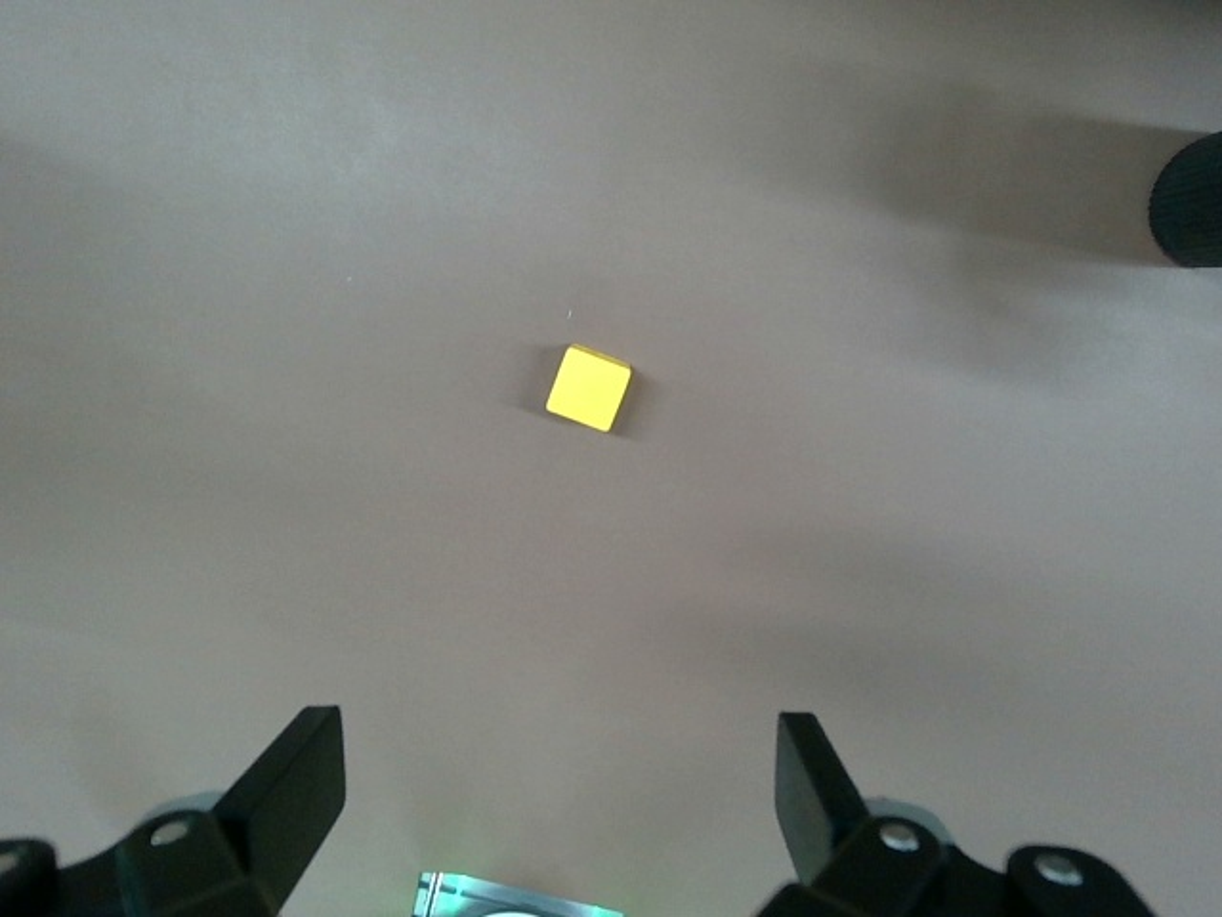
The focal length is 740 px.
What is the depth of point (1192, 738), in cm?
63.8
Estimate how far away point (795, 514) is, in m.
0.60
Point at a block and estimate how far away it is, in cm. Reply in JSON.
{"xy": [592, 381], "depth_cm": 53.6}
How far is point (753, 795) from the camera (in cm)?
66.0
